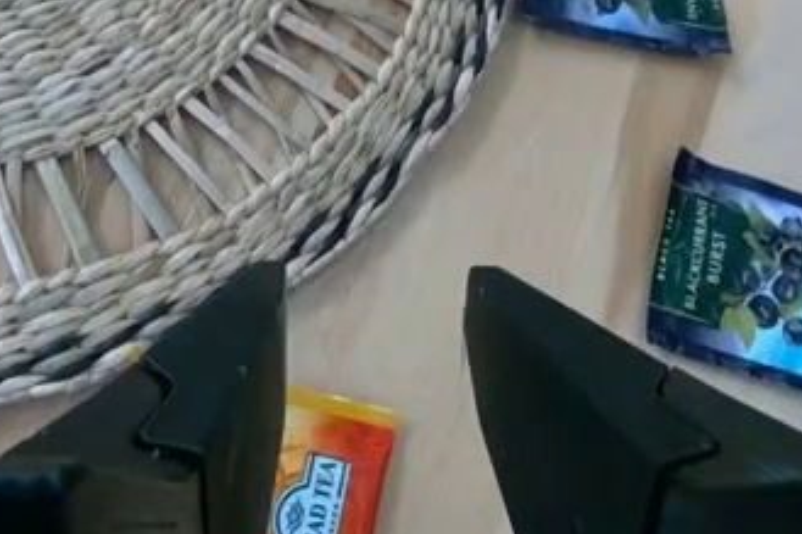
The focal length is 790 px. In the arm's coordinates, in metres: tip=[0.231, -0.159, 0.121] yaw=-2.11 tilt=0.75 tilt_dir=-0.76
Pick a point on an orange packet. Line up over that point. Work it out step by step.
Orange packet: at (320, 484)
Going straight down, the gripper lands at: (272, 399)
Error right in the picture ≈ 0.013 m
Error up in the picture ≈ -0.022 m
Picture right, in the arm's axes = (cos(yaw), sin(yaw)) = (cos(-2.11), sin(-2.11)) = (-0.513, -0.858)
Picture up, in the arm's axes = (-sin(yaw), cos(yaw)) = (0.858, -0.513)
Move = error right · picture right + error up · picture up = 0.013 · (-0.513, -0.858) + (-0.022) · (0.858, -0.513) = (-0.026, 0.000) m
Goal = tip + move = (0.231, -0.159) + (-0.026, 0.000) = (0.205, -0.159) m
Length of the move = √((-0.026)² + 0.000²) = 0.026 m
Lined up already (within 0.02 m)? 0.026 ≥ 0.02, so no
